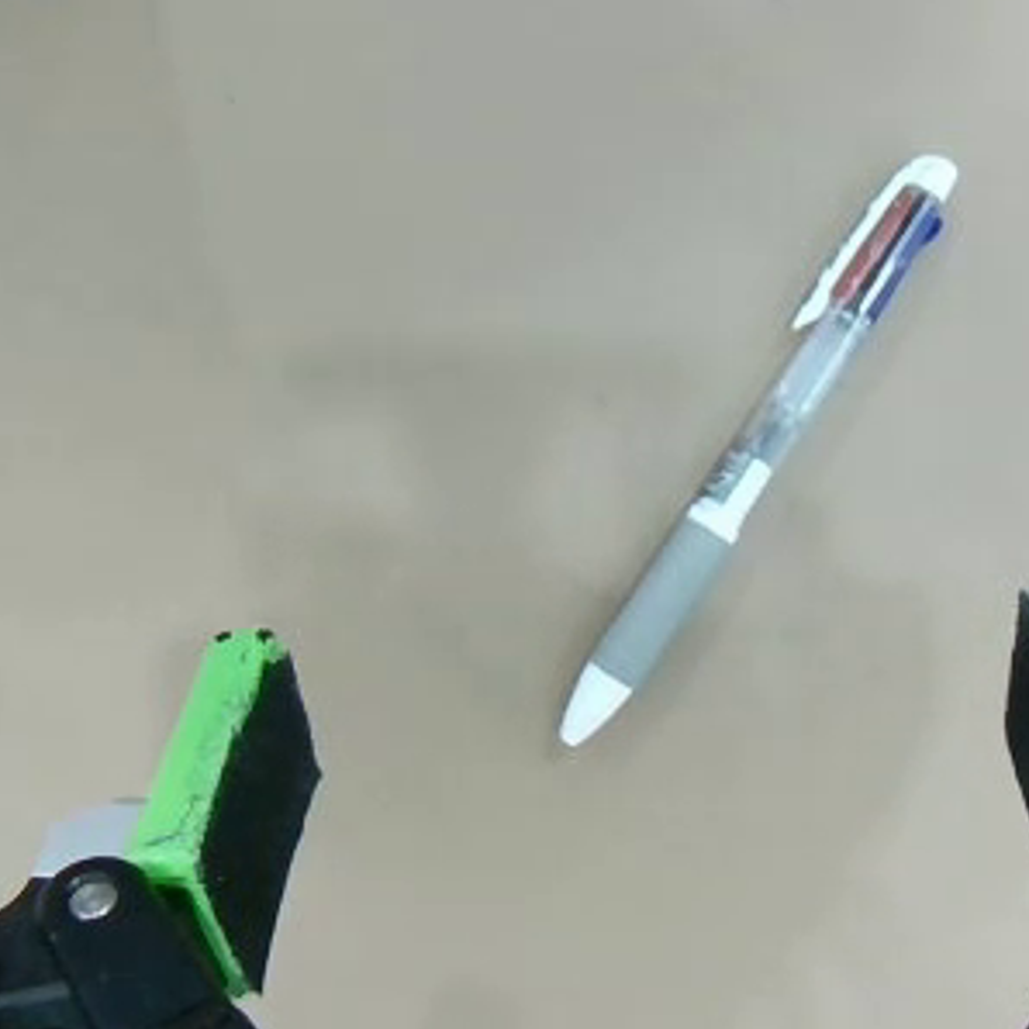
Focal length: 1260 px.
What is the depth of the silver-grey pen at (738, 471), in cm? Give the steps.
Physical size ≈ 14.1 cm
Opposite edges: (564, 740), (942, 157)
Apparent size = sqrt((942 - 564)^2 + (740 - 157)^2) = 695 px
Distance = focal length * physical size / apparent size = 1260 * 14.1 / 695 = 25.6 cm
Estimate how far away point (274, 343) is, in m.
0.240
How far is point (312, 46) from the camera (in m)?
0.247
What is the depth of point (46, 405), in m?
0.233
